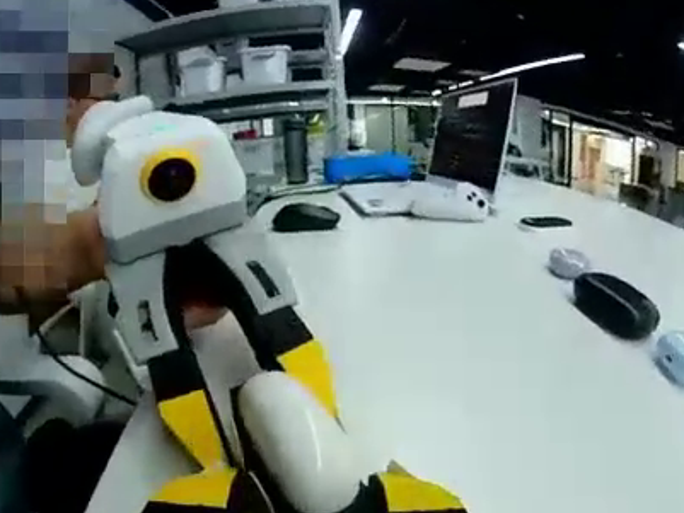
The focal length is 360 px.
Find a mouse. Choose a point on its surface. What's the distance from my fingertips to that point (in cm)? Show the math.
Where the fingertips would meet: at (342, 450), depth ≈ 12.8 cm
Mouse: at (301, 217), depth ≈ 50.5 cm
Ahead = object depth − fingertip depth = 50.5 − 12.8 = 37.7 cm
Right of the fingertips ≈ -2.8 cm
Down from the fingertips ≈ -17.8 cm
Distance = √(ahead² + right² + down²) = √(37.7² + (-2.8)² + (-17.8)²) = 41.8 cm
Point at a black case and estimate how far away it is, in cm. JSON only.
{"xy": [608, 299], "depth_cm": 21.5}
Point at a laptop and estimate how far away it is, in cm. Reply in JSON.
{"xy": [475, 118], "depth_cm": 61.9}
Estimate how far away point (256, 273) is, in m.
0.179
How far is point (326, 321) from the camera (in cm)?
26.4
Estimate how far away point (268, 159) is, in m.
2.084
